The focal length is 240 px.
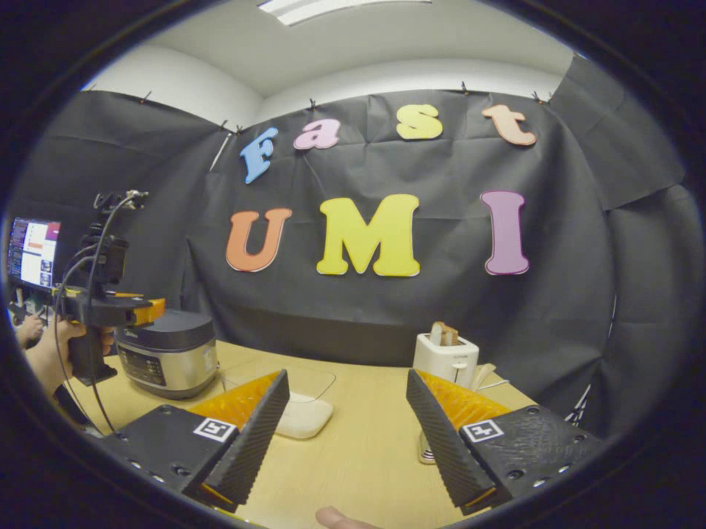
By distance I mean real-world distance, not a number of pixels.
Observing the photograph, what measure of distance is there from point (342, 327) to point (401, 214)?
18.53 inches

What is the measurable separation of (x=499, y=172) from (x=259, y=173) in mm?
1047

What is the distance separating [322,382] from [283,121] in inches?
57.40

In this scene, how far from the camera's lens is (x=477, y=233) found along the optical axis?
67.8cm

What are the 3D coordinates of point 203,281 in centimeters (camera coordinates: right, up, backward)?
(-71.7, -7.3, -100.2)

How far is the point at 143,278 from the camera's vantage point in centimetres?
81.3

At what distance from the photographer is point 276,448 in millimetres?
265

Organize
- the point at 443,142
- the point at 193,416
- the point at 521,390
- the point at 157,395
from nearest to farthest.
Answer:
the point at 193,416
the point at 157,395
the point at 521,390
the point at 443,142

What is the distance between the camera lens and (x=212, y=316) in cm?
98.1

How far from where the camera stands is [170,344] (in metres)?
0.330

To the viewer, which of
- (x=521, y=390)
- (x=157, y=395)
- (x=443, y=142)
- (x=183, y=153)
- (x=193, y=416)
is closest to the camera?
(x=193, y=416)

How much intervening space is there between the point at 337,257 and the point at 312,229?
0.165 meters

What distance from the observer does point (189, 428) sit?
51mm

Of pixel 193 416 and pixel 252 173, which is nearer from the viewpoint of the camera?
pixel 193 416

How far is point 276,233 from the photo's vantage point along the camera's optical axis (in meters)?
0.938

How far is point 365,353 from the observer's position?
767 mm

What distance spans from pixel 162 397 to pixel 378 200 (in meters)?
0.903

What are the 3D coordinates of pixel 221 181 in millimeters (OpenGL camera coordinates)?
(-713, 541, -1132)

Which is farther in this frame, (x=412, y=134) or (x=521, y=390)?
(x=412, y=134)

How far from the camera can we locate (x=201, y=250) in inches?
39.65

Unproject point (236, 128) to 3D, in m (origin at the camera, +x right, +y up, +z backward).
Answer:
(-0.785, 1.102, -1.296)

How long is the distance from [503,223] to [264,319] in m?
0.937

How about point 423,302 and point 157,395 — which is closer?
point 157,395
